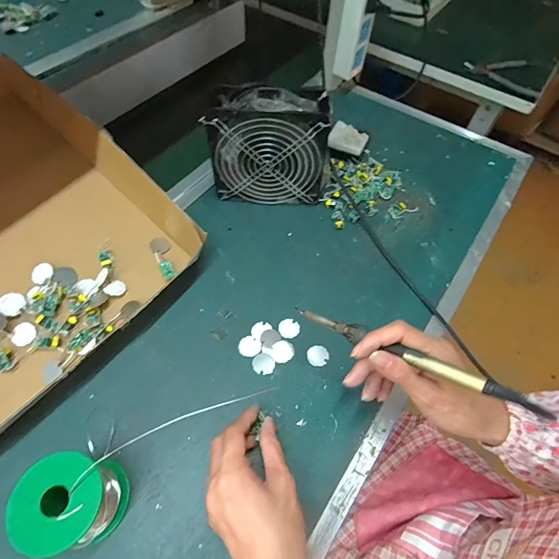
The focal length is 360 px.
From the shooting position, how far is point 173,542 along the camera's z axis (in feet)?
1.068

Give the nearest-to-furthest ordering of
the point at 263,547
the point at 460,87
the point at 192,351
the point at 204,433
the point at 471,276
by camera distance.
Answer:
the point at 263,547
the point at 204,433
the point at 192,351
the point at 471,276
the point at 460,87

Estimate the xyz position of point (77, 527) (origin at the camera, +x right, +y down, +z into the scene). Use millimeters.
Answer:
(-153, 189, 273)

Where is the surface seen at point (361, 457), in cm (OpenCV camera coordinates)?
(8.3, 18.0, 36.4)

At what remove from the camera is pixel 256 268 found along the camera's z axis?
0.484 m

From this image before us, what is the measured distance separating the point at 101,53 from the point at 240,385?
0.834m

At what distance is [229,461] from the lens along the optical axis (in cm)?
29.1

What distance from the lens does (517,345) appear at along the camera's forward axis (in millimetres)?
1296

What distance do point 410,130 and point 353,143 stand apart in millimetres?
133

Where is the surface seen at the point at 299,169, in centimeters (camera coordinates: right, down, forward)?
(2.7, -14.7, 48.0)

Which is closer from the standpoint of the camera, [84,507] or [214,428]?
[84,507]

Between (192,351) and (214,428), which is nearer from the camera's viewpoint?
(214,428)

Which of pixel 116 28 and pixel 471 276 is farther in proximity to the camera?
pixel 116 28

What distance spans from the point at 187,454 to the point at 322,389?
0.506ft

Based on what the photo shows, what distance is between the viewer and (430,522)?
38.6cm

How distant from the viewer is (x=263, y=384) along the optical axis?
0.400 metres

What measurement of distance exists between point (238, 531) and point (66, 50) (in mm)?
945

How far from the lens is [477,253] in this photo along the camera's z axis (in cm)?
49.9

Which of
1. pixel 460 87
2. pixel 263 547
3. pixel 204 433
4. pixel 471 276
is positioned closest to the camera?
pixel 263 547

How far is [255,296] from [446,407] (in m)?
0.249

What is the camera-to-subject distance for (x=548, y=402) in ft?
1.154

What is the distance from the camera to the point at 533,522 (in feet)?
0.890

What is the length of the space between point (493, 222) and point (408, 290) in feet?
0.621
